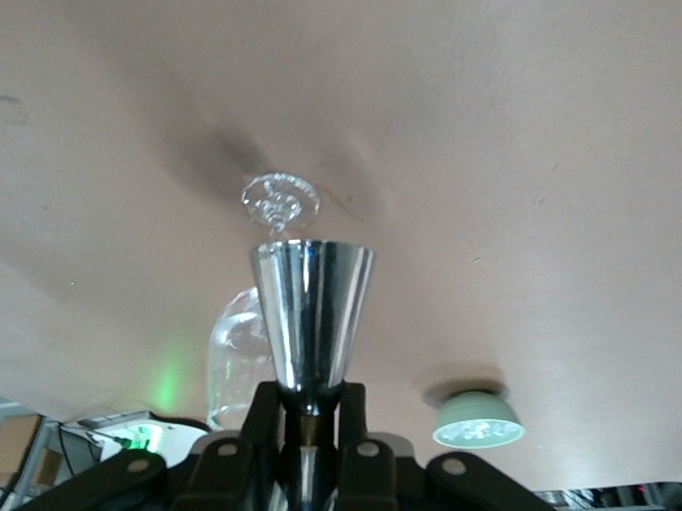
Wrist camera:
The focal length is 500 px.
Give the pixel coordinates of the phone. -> No phone visible.
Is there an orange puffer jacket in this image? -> No.
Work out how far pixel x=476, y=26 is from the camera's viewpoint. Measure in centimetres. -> 31.2 centimetres.
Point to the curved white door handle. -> Not in the image.
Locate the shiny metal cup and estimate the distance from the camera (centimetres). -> x=309, y=308, 13.7 centimetres
